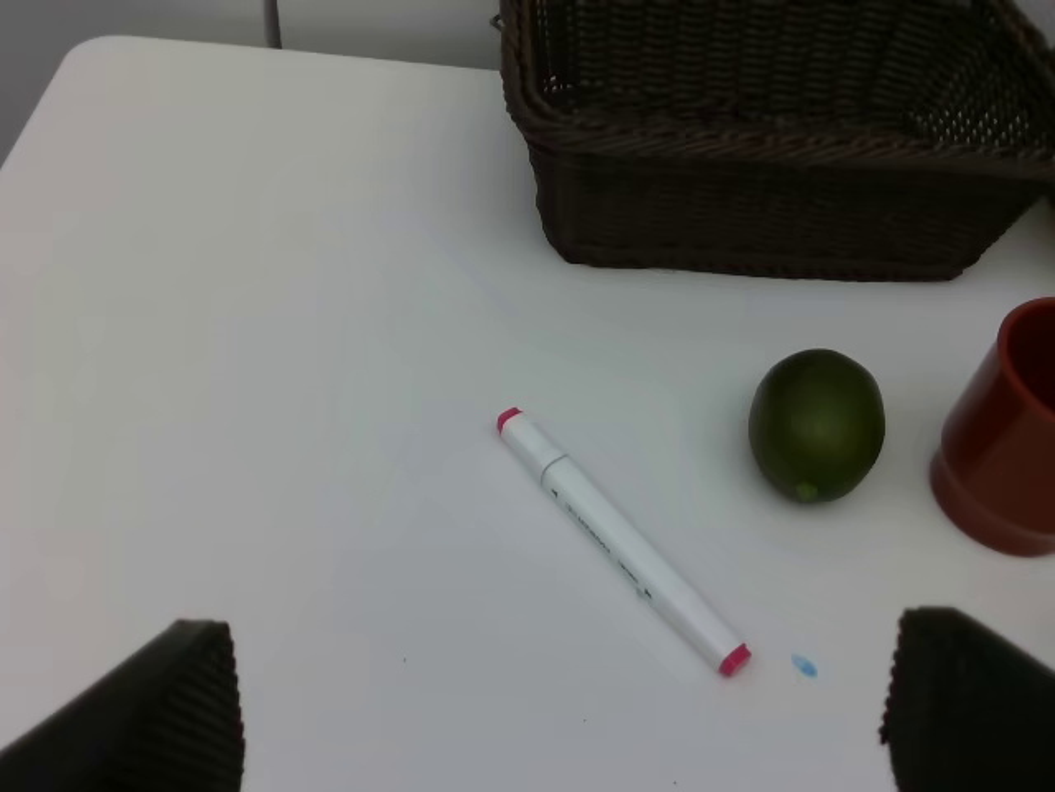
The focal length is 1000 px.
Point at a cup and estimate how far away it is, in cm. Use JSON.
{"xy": [1006, 436], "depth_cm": 41.2}
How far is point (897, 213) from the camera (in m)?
0.512
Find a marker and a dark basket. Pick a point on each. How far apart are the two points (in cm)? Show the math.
Marker: at (618, 542), depth: about 44.2 cm
Dark basket: at (759, 149), depth: about 45.9 cm
Gap in the image plane: about 18.8 cm
Depth gap = 45.9 - 44.2 = 1.7 cm
Total distance = sqrt(gap in the image plane^2 + depth gap^2) = sqrt(18.8^2 + 1.7^2) = 18.9 cm
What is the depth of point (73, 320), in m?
0.499
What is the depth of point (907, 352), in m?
0.553
